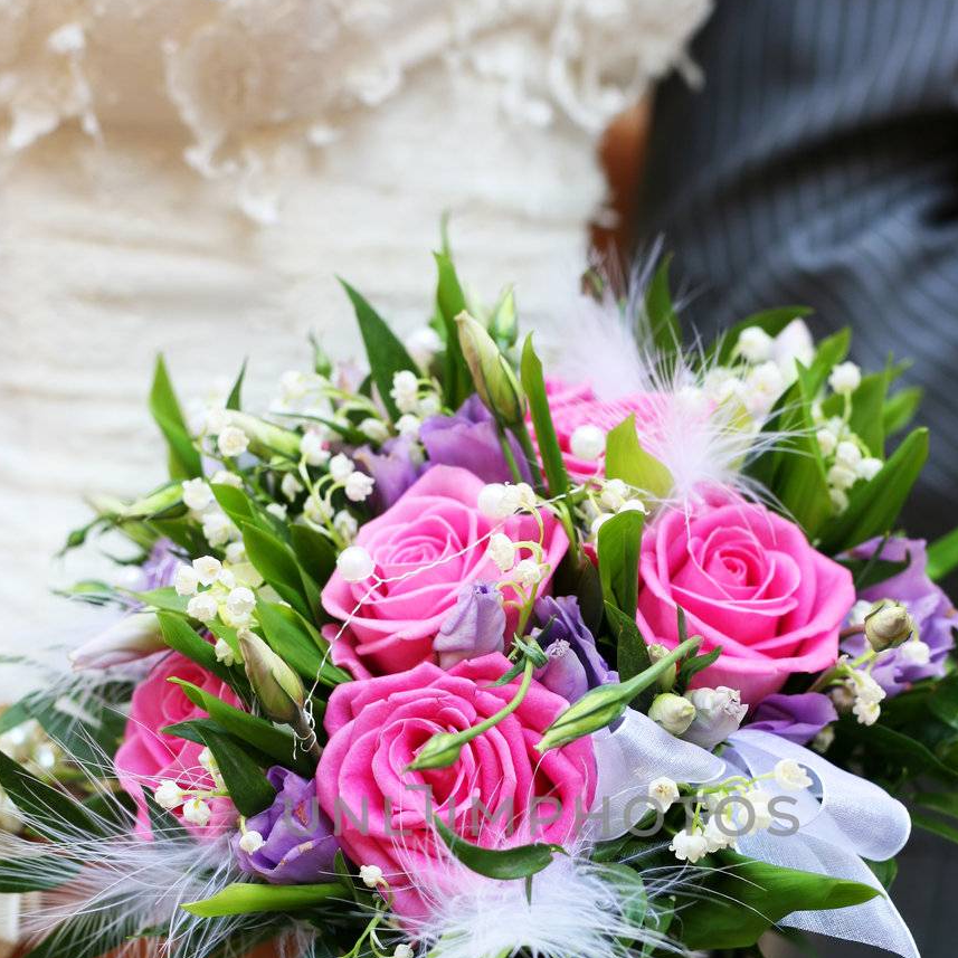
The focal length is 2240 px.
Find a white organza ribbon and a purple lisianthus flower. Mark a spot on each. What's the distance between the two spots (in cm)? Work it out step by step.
White organza ribbon: pixel (817, 815), depth ≈ 51.4 cm
Purple lisianthus flower: pixel (919, 610), depth ≈ 56.4 cm
Gap in the image plane ≈ 6.0 cm
Depth gap = 56.4 − 51.4 = 5.0 cm
Distance = √(gap in the image plane² + depth gap²) = √(6.0² + 5.0²) = 7.8 cm
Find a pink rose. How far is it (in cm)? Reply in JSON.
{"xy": [454, 791], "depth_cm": 49.1}
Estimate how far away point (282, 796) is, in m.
0.51
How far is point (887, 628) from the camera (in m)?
0.54
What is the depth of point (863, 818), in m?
0.52
